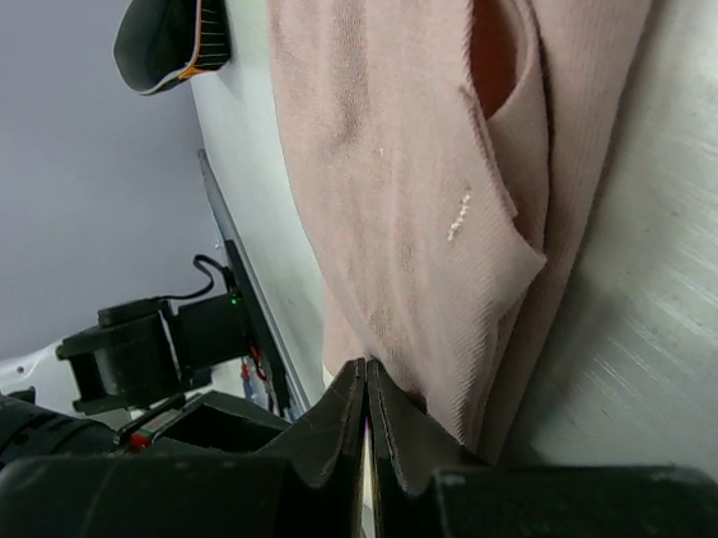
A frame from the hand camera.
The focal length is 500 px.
Prompt: What's the distance from my viewpoint to the table at (666, 316) (centimeters)?
Response: 5.4

Prompt: please estimate depth for the surface at (87, 438)
In centimeters, please.
Response: 24.0

Prompt: Figure out whether the surface at (537, 171) or the folded pink underwear at (386, 150) is nearer the camera.
Response: surface at (537, 171)

